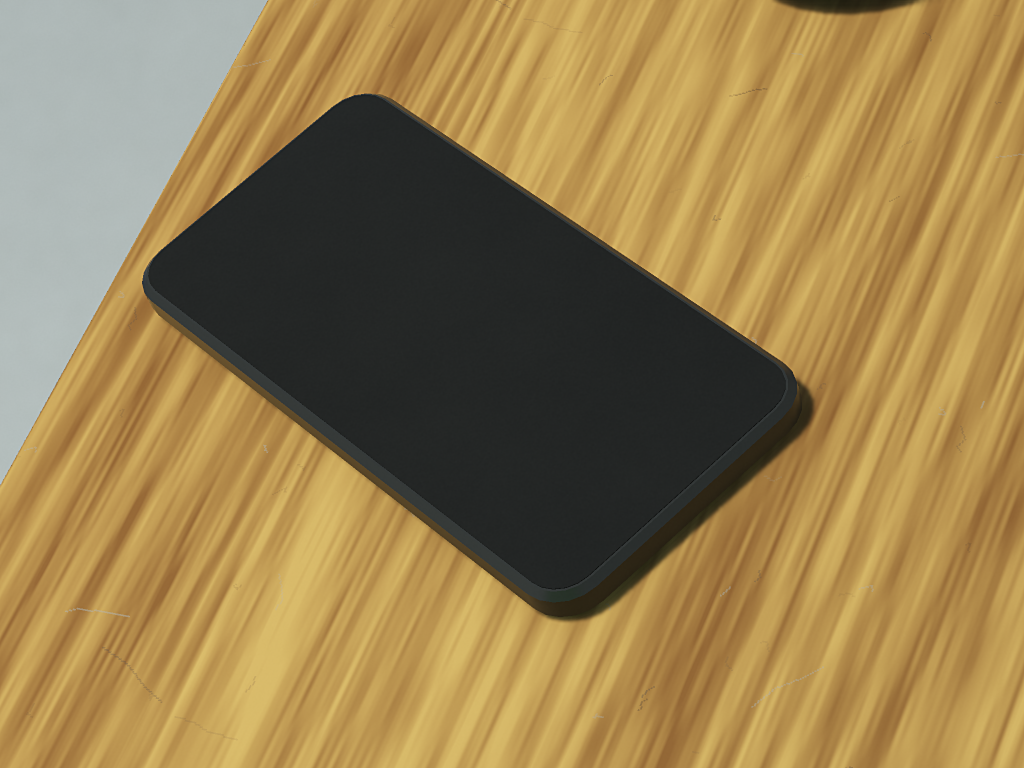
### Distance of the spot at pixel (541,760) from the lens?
Approx. 27.7 inches

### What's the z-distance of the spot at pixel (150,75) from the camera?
Approx. 70.6 inches

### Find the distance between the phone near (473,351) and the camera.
Approx. 30.0 inches

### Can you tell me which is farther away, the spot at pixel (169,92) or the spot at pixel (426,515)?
The spot at pixel (169,92)

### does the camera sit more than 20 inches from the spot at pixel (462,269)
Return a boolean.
True

